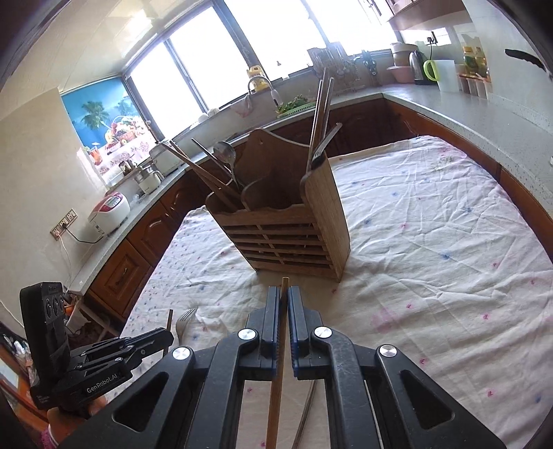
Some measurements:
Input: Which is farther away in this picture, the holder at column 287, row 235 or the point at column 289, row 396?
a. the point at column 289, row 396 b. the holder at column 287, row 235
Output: b. the holder at column 287, row 235
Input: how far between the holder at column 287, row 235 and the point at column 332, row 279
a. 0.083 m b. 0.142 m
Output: a. 0.083 m
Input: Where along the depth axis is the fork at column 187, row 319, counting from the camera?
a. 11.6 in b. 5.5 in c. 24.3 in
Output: a. 11.6 in
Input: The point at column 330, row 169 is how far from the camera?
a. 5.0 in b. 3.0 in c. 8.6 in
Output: c. 8.6 in
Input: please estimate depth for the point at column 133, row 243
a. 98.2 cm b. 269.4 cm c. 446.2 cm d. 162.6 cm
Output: a. 98.2 cm
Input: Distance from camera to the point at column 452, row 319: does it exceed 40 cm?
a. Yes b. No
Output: b. No
